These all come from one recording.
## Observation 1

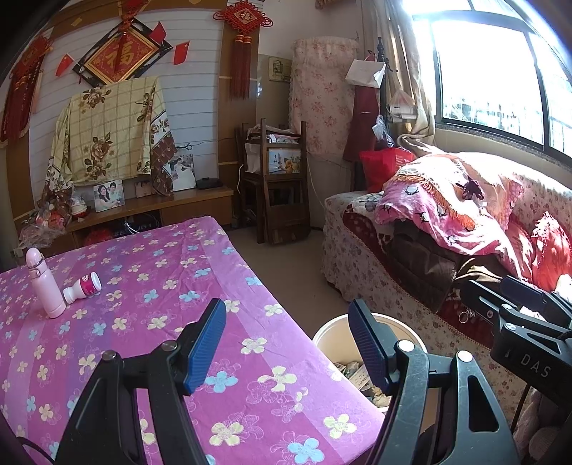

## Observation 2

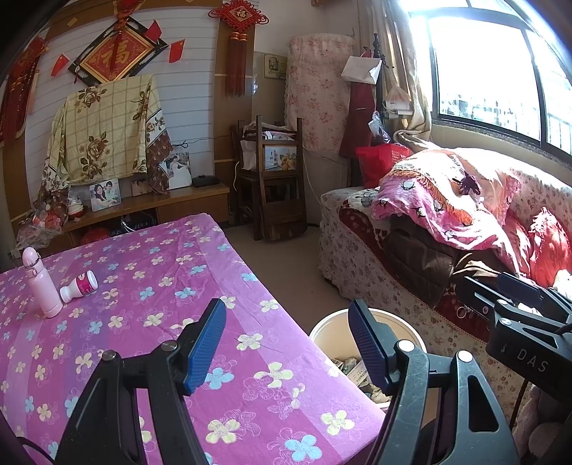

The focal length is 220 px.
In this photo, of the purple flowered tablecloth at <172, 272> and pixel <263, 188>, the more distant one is pixel <263, 188>.
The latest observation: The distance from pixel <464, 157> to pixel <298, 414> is 4 feet.
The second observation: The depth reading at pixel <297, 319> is 3 feet.
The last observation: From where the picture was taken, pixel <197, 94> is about 4 feet away.
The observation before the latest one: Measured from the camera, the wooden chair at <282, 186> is 5 feet away.
